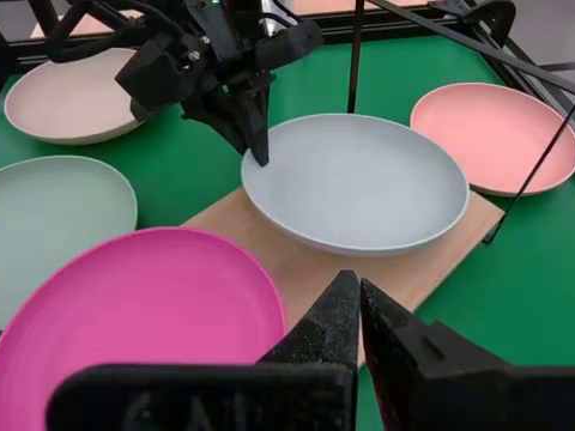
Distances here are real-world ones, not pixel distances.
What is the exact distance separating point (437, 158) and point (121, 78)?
0.27m

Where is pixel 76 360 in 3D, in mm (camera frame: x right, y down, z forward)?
(-143, 99, 272)

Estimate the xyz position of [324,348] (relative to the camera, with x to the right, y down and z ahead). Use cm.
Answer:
(0.6, 2.2, 6.4)

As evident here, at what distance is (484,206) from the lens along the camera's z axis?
0.35m

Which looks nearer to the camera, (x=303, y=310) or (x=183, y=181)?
(x=303, y=310)

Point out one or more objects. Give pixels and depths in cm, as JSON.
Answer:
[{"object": "shelf board", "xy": [325, 266], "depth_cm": 32.2}]

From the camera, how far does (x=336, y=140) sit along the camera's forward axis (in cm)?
38.4

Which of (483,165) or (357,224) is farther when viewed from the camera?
(483,165)

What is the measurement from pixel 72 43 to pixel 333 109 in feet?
1.38

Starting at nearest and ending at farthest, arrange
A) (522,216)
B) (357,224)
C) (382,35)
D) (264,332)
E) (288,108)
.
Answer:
(264,332) < (357,224) < (522,216) < (288,108) < (382,35)

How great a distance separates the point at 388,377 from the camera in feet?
0.24

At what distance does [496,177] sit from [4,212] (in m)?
0.52

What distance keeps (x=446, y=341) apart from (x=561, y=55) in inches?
109.10

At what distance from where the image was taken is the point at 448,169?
344mm

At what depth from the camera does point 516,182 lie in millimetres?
407

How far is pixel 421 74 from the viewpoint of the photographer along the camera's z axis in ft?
1.82

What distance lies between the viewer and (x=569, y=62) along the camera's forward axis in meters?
2.09

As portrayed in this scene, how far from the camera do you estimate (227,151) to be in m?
0.47
